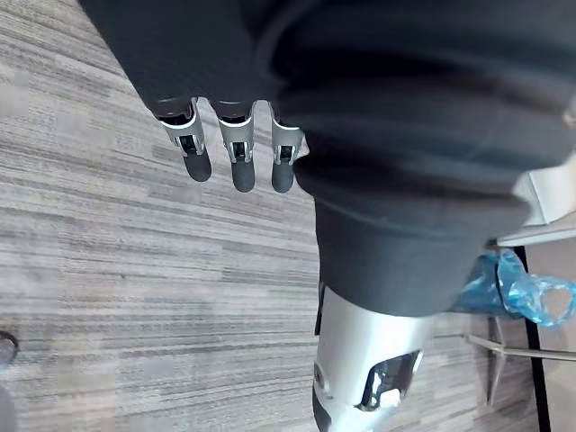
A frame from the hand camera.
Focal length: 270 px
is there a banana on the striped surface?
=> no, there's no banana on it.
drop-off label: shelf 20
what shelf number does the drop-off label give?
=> the label says shelf 20.
Work out how much farther the spot at x=462, y=355 lies from the camera than the spot at x=385, y=334 does. Roughly is fine.
=> 34 inches
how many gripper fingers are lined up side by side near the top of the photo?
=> there are three fingers lined up there.
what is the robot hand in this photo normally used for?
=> gripping and picking things up
If I'm looking through this camera, how far away is the blue bag at pixel x=517, y=288? Roughly is fine.
=> 35 inches
What's the z-distance of the spot at x=60, y=292 from the camera? Roughly is fine.
=> 18 inches
